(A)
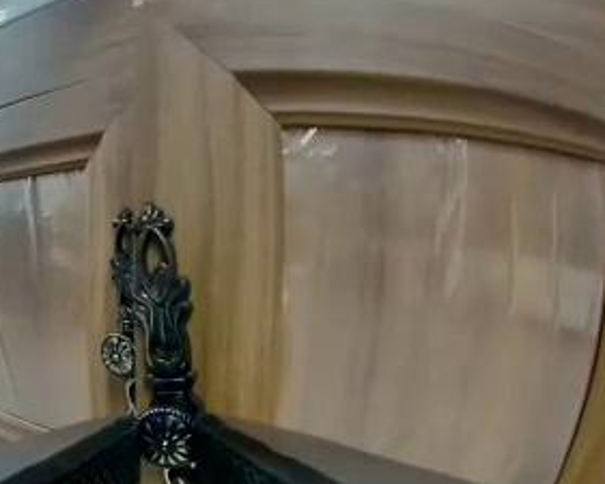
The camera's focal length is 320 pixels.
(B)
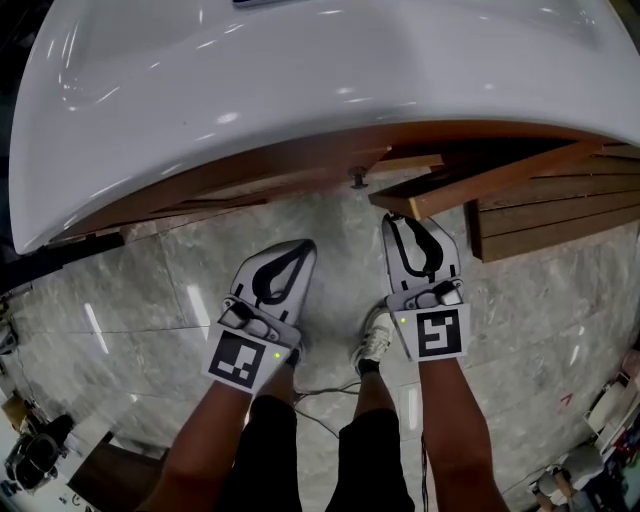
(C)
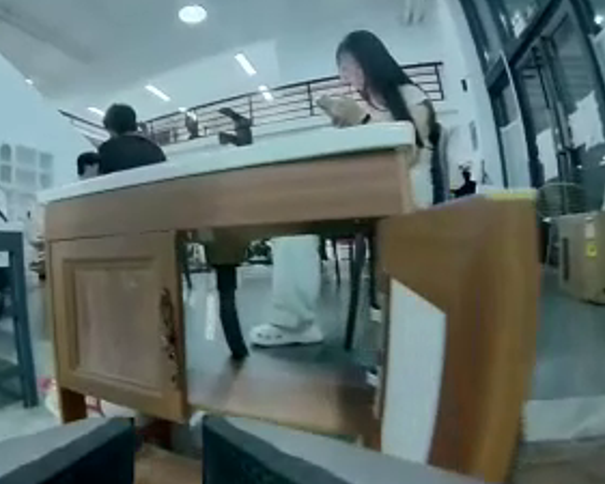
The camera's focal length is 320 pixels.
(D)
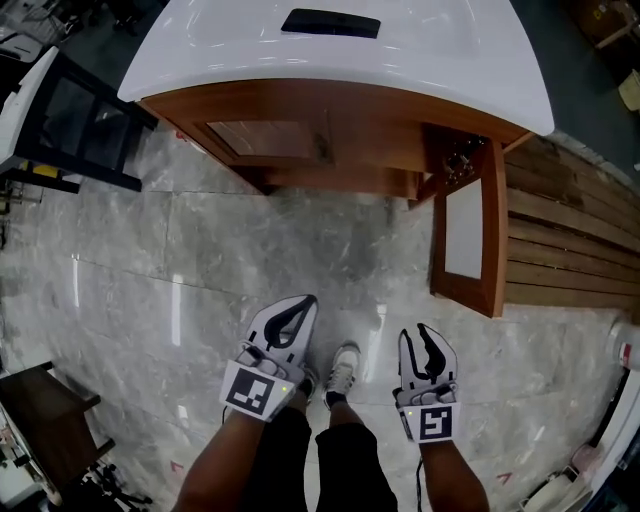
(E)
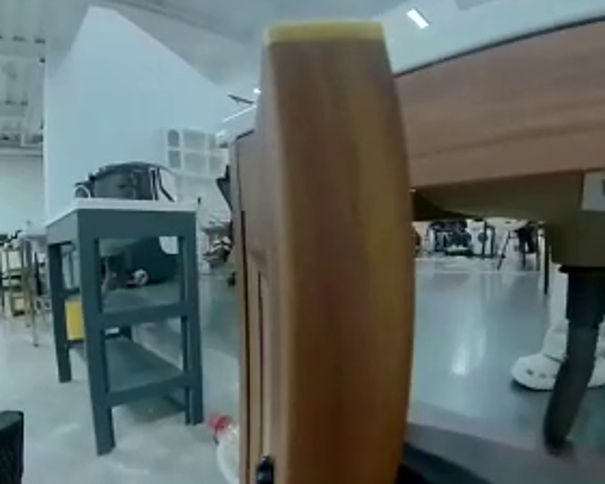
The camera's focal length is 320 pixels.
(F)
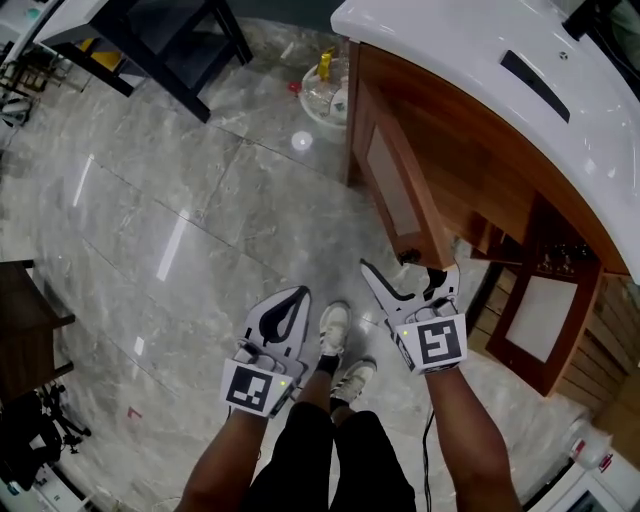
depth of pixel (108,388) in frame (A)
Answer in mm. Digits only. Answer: 146
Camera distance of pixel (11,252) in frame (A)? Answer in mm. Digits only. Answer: 150
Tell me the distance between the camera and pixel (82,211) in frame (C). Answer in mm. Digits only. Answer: 433
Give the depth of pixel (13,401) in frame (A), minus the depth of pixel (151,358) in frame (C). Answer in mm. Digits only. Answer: -269
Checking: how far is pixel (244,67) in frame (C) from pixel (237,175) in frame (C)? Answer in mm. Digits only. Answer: 7175
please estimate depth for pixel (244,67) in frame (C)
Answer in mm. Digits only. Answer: 6487
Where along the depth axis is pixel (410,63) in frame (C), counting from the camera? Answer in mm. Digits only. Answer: 6107
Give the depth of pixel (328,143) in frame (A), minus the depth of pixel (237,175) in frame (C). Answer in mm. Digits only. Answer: -236
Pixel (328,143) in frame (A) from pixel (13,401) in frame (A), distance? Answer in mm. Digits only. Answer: 263
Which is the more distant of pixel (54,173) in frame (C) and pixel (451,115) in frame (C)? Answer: pixel (451,115) in frame (C)
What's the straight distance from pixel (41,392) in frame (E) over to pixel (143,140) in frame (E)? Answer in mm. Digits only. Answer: 3033
